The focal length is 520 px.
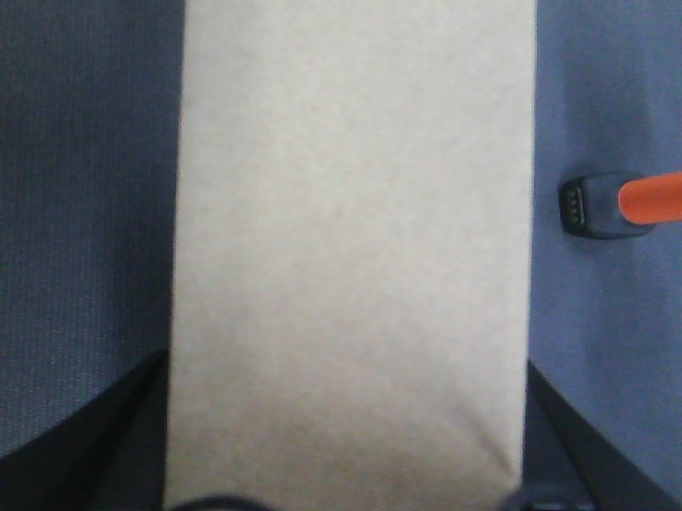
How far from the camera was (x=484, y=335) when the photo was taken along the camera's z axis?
3.14 inches

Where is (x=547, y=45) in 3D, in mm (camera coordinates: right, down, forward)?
(149, -132, 364)

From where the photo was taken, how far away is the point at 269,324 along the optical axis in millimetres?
78

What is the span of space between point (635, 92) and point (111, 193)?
37.9 centimetres

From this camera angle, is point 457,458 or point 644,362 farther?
point 644,362

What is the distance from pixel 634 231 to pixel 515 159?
312 millimetres

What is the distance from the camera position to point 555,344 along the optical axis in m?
0.348

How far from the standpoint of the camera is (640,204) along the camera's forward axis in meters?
0.334

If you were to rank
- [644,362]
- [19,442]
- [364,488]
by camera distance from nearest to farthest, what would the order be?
[364,488]
[19,442]
[644,362]

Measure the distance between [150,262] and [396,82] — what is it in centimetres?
15.4

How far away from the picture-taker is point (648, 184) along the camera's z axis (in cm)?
33.3

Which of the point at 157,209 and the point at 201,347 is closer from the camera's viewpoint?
the point at 201,347

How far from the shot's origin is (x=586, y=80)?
37.8 centimetres

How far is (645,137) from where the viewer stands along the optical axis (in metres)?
0.400

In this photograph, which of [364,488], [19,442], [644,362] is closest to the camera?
[364,488]

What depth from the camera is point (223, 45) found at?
0.081m

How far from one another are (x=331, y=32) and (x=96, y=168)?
0.568ft

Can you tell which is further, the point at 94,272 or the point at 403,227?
the point at 94,272

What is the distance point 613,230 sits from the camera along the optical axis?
34.4 centimetres

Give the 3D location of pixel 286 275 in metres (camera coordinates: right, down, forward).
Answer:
(-0.006, 0.006, 0.078)

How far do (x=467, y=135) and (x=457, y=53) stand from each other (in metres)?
0.013

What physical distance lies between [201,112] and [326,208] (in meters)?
0.024

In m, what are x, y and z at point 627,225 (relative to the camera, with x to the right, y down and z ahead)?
(0.192, -0.008, 0.345)
